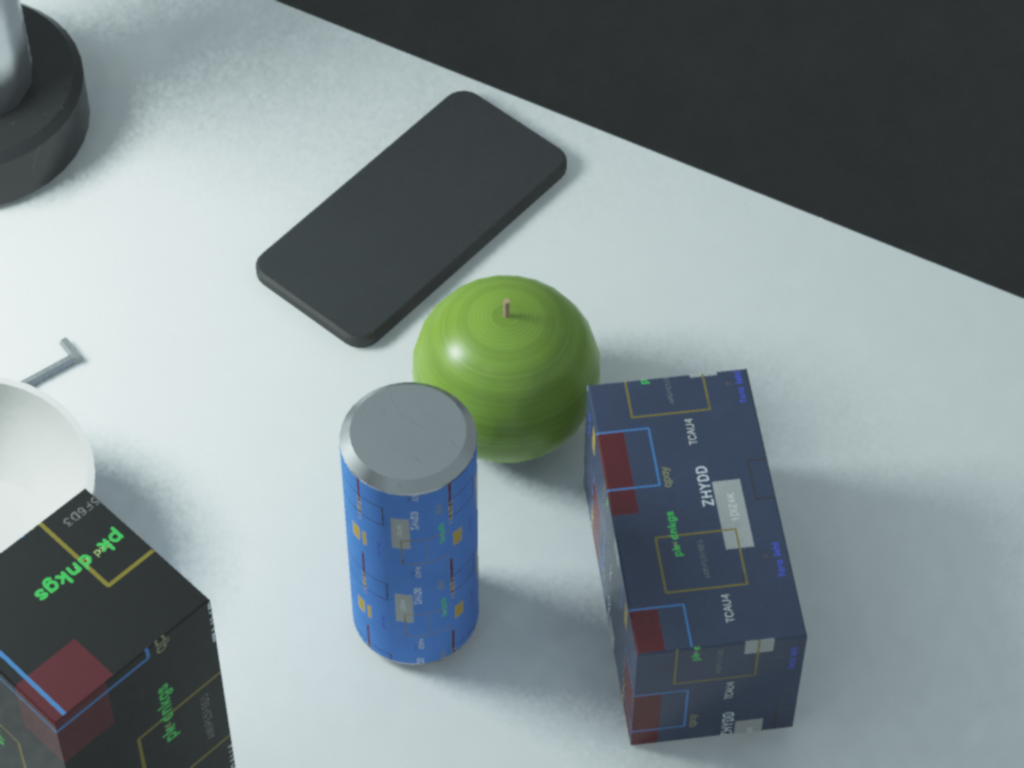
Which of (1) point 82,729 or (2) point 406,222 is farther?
(2) point 406,222

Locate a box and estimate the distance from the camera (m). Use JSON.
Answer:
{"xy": [692, 557], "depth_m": 1.152}

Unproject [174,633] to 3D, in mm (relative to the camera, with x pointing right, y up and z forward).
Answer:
(-117, -86, 1002)

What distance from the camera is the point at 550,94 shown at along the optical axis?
245.1 cm

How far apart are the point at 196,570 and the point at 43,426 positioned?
0.298ft

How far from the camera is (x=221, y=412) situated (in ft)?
4.209

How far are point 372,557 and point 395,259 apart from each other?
8.64 inches

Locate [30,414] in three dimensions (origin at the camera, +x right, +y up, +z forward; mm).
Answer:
(-207, -13, 1243)

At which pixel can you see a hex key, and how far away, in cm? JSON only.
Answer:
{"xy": [57, 365], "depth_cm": 129.2}

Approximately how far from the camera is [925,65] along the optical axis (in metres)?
2.472

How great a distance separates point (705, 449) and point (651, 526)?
4.4cm

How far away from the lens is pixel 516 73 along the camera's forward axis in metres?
2.465

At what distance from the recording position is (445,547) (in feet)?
3.731

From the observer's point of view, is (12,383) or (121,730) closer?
(121,730)

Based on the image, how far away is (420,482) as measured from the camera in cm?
110.0

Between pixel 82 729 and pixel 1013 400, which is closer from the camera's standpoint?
pixel 82 729

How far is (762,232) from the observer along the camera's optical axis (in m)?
1.345

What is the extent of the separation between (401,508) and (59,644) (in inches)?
6.50

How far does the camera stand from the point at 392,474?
1.101 m
